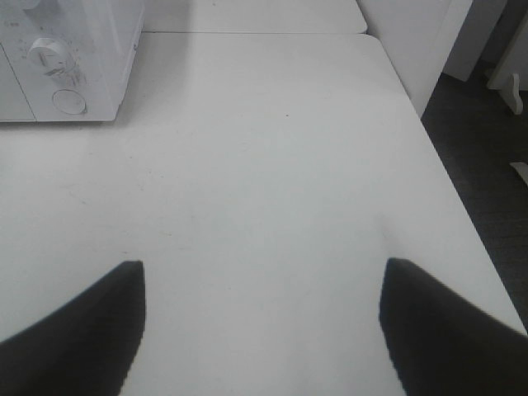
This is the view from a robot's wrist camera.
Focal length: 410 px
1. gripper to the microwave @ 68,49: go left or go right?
left
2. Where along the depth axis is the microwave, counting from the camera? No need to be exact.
roughly 44 cm
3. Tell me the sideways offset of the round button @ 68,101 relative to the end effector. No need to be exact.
left: 22 cm
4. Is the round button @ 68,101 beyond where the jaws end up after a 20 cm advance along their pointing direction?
yes
